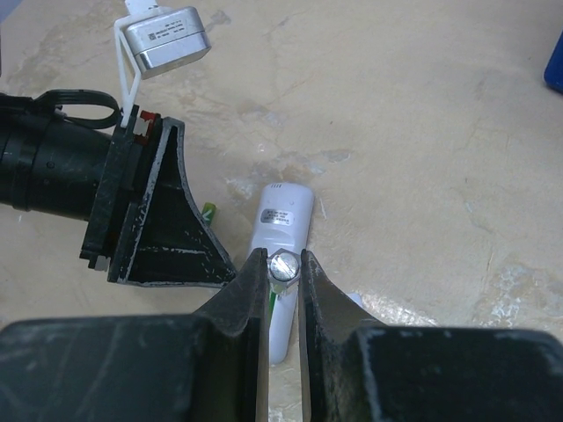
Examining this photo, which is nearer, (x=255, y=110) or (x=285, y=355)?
(x=285, y=355)

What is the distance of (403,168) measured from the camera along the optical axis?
0.292 meters

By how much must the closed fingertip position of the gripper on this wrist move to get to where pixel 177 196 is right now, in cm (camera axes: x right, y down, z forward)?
(-6.5, -3.0, 5.7)

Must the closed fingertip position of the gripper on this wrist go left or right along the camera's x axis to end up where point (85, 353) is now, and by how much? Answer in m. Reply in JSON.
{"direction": "left", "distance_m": 0.018}

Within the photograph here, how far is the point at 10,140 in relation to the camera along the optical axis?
0.176 m

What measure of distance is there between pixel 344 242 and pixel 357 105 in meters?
0.136

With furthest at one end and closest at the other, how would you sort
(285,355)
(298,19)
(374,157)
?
(298,19), (374,157), (285,355)

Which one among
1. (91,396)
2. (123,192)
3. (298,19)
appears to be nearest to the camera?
(91,396)

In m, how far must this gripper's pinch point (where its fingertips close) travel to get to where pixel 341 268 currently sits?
0.131

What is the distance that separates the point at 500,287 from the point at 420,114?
0.160 metres

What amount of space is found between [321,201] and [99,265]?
0.570ft

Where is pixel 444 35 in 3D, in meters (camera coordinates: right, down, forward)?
(0.153, -0.178, 0.336)

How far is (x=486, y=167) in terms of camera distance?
0.911 ft

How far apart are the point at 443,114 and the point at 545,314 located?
0.176 m

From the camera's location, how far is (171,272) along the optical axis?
0.219 m

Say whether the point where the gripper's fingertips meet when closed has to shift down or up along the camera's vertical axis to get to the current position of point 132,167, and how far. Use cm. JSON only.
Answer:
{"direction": "up", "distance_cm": 4.6}

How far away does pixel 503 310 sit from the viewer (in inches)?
9.32

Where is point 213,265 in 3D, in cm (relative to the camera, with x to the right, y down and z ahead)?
(-5.0, 3.3, 23.2)

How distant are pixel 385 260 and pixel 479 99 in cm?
17.0

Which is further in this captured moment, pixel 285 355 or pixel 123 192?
pixel 285 355

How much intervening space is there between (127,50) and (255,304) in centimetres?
16.4

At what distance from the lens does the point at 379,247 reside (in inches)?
10.67

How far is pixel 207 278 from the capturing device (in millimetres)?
232

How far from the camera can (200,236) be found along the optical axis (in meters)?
0.222

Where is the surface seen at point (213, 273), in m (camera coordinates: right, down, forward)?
(-0.051, 0.039, 0.233)

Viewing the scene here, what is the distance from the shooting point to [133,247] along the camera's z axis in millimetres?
195

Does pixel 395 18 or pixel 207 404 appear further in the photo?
pixel 395 18
